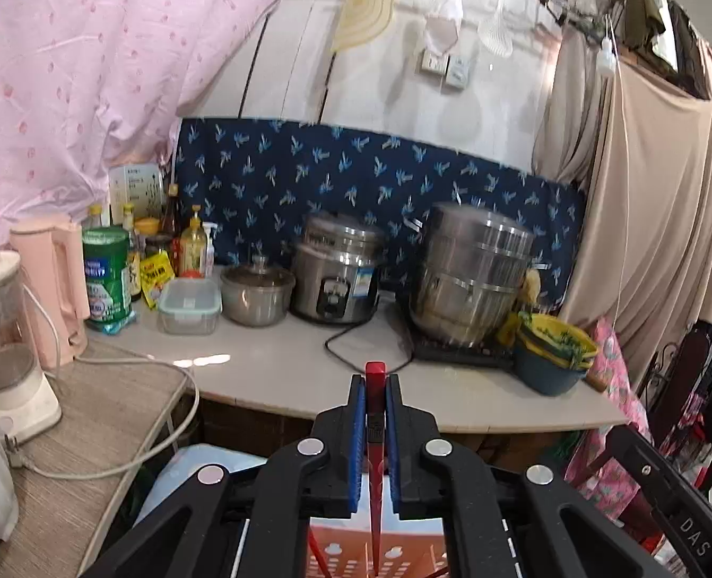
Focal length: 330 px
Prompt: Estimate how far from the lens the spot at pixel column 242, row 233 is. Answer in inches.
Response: around 42.2 inches

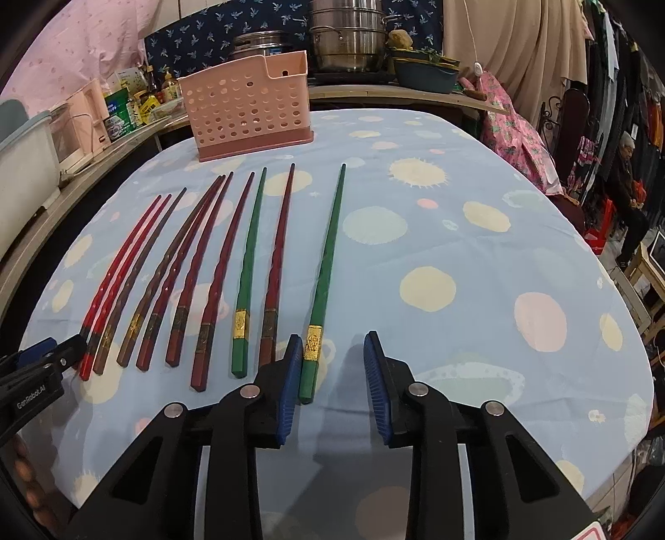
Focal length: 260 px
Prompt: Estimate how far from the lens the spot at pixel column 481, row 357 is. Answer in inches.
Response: around 4.6 inches

